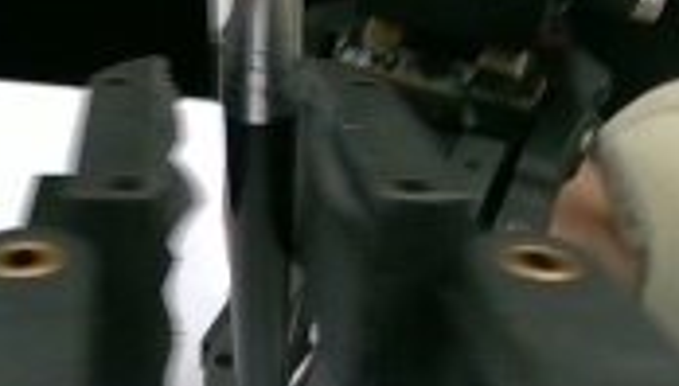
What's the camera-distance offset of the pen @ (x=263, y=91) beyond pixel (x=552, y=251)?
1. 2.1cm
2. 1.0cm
1

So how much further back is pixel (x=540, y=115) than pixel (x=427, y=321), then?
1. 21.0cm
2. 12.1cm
2

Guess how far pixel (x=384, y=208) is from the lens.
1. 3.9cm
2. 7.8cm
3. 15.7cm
2

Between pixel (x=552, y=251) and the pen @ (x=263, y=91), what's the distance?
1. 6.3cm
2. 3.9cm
2

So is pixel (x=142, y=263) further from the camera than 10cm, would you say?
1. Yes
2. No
2

